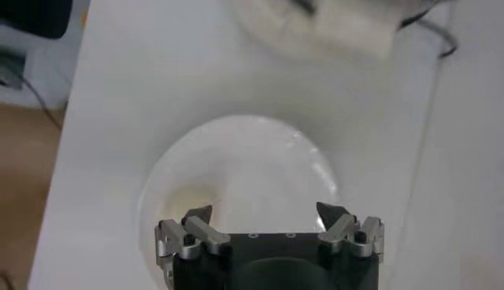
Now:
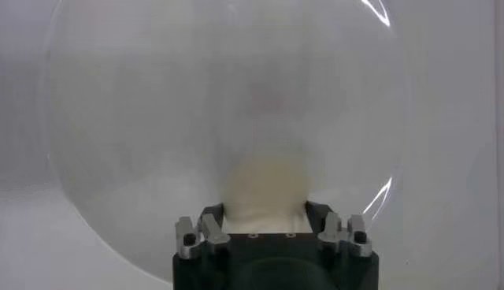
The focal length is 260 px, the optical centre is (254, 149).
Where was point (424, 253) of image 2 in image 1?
out of view
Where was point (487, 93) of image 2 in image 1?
[392, 239]
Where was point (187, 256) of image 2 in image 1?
on the gripper
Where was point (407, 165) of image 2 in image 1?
hidden
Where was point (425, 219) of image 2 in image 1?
out of view
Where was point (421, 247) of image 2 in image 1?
out of view
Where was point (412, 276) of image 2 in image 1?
out of view
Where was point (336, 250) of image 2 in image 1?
on the gripper
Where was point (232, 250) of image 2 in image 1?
on the gripper
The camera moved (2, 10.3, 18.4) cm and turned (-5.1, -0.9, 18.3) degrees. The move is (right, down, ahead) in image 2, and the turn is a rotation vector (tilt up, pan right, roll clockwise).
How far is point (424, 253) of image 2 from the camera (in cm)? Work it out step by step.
In image 1: out of view, so can't triangulate
Depth ~ 30.7 cm
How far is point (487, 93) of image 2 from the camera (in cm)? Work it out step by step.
In image 1: (392, 239)
Lens distortion: small
With the camera's turn undone = (392, 239) rotated by (5.1, 0.9, -18.3) degrees = (412, 167)
Parallax in x = 412 - 487 = -75 px
Pixels from centre = 412 - 254 = 158 px
Depth = (focal length * move right - pixels from centre * move ahead) / parallax = (260 * 2 - 158 * 18.4) / (-75) = (520 - 2907.2) / (-75) = -2387.2 / (-75) = 31.8 cm
